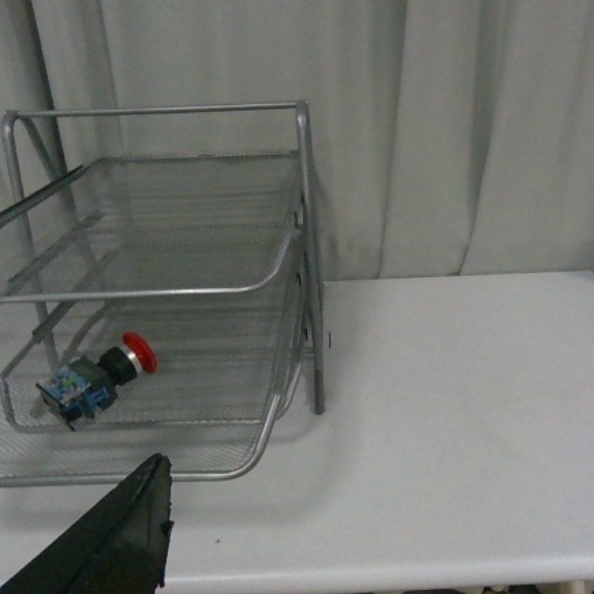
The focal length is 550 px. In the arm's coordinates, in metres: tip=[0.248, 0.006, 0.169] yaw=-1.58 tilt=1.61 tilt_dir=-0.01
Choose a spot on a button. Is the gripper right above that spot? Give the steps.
Button: at (99, 378)
Where the gripper would land: below the picture
Error right in the picture ≈ -0.170 m
Error up in the picture ≈ 0.238 m
Picture right, in the arm's axes = (cos(yaw), sin(yaw)) = (cos(-1.58), sin(-1.58)) = (-0.009, -1.000)
Picture up, in the arm's axes = (-sin(yaw), cos(yaw)) = (1.000, -0.009)
Move = error right · picture right + error up · picture up = -0.170 · (-0.009, -1.000) + 0.238 · (1.000, -0.009) = (0.240, 0.168) m
Goal = tip + move = (0.248, 0.006) + (0.240, 0.168) = (0.488, 0.174) m
Length of the move = √(0.240² + 0.168²) = 0.293 m
Lined up (within 0.02 m)? 0.293 ≥ 0.02, so no
